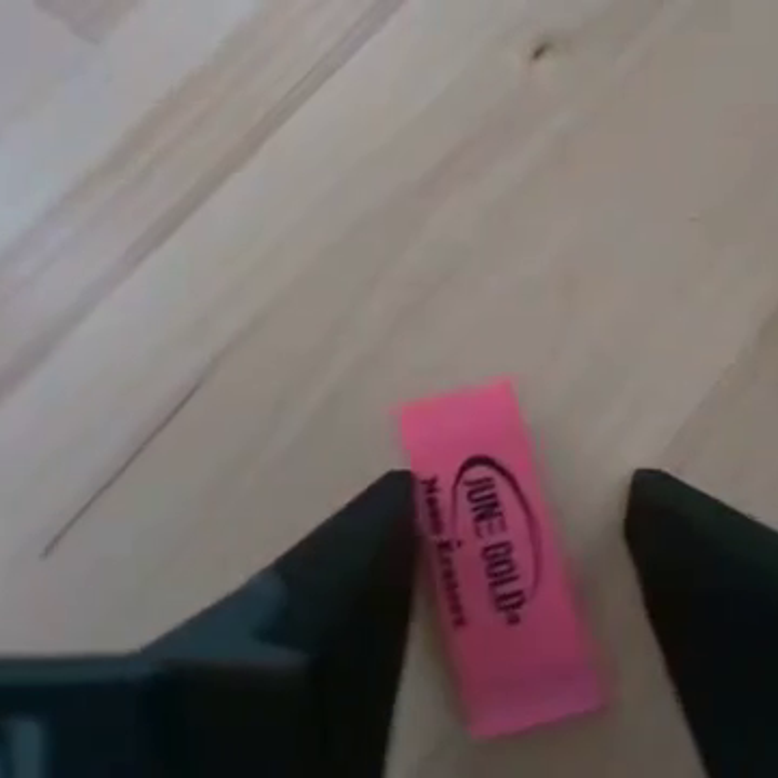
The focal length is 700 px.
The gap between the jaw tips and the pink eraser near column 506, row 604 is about 1.9 cm.
